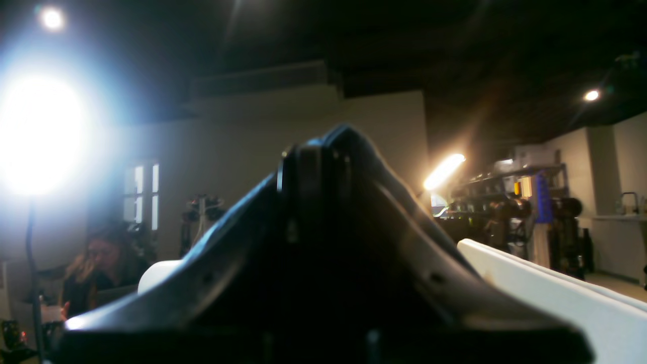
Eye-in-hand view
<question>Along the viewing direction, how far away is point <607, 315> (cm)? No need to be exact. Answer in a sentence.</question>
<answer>The distance from the camera to point <607, 315> comes out to 31 cm.</answer>
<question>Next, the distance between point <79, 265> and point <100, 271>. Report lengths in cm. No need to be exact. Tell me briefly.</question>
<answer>Straight-line distance, point <79, 265> to point <100, 271>: 13 cm.</answer>
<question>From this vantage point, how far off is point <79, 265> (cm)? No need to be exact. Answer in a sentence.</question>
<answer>Point <79, 265> appears at a camera distance of 140 cm.</answer>
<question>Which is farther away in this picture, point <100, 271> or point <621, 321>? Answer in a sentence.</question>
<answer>Of the two, point <100, 271> and point <621, 321>, the farther is point <100, 271>.</answer>
